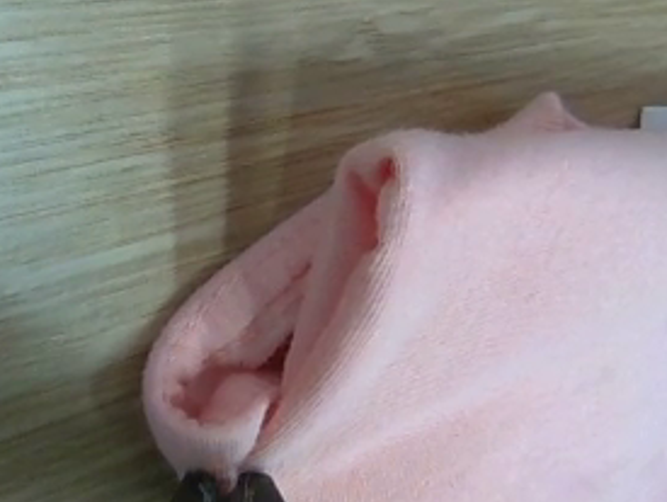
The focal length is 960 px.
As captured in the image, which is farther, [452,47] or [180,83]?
[452,47]

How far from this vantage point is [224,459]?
5.26 inches

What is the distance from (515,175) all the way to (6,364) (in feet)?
0.261

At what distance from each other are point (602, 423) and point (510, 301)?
2.22 inches

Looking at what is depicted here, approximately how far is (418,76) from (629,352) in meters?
0.079

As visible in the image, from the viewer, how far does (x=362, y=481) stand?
6.11 inches

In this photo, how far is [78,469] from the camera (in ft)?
0.426

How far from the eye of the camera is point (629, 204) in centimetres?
17.3

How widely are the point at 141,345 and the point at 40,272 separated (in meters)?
0.021

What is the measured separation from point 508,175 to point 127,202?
0.191 ft

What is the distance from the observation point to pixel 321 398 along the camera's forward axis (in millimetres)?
136

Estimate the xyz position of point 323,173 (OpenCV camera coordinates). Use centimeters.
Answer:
(-0.2, -1.1, 14.6)

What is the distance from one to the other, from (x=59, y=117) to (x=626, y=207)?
0.340 ft

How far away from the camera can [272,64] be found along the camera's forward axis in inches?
5.16

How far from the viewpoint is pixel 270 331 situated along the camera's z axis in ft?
0.463

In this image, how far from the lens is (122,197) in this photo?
12.0 centimetres

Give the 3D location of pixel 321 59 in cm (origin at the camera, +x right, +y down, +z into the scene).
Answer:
(-0.2, -2.6, 13.7)

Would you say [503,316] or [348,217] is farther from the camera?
[503,316]

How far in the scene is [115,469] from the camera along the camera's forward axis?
13.5 cm

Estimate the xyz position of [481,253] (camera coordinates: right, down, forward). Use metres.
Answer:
(0.022, 0.001, 0.148)
